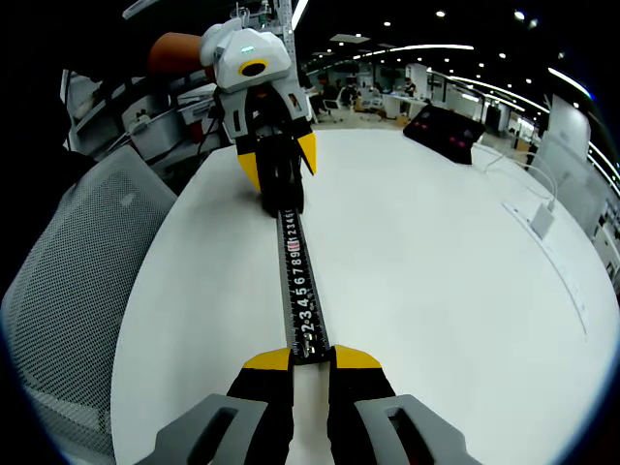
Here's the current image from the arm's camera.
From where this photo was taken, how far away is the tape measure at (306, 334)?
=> Depth: 123mm.
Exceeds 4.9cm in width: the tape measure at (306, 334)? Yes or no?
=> No
